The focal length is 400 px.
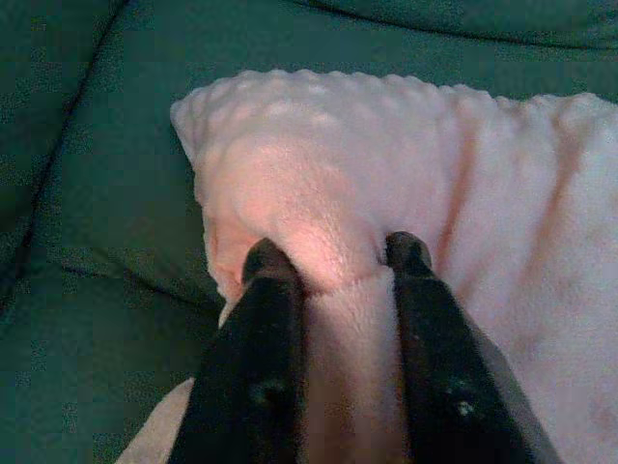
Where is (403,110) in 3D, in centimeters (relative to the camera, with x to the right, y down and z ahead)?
(3.1, -4.4, 13.6)

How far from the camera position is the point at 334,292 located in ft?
0.248

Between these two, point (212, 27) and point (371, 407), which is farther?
point (212, 27)

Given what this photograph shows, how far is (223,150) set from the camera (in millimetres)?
114

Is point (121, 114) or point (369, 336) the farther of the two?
point (121, 114)

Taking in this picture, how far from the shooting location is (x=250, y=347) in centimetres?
6.3

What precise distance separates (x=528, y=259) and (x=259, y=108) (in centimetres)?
9.0

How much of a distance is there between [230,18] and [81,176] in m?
0.169

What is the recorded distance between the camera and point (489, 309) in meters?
0.100

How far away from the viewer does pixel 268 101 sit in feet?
0.409

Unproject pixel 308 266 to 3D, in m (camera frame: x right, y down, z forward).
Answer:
(-0.001, 0.006, 0.080)

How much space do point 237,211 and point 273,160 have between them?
16 mm

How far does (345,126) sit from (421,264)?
2.02 inches

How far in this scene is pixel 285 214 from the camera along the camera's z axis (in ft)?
0.289

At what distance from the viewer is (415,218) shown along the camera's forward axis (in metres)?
0.113

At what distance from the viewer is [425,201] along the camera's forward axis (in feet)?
0.383

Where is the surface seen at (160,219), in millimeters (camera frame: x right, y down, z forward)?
(-86, -9, 216)

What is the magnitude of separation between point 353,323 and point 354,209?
30 millimetres

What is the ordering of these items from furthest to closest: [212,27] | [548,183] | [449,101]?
[212,27], [449,101], [548,183]

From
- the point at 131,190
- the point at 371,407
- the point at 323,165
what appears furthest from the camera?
the point at 131,190

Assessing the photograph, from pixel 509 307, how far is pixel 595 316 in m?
0.018

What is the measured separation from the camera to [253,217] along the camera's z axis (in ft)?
0.311

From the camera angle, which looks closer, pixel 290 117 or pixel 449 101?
pixel 290 117
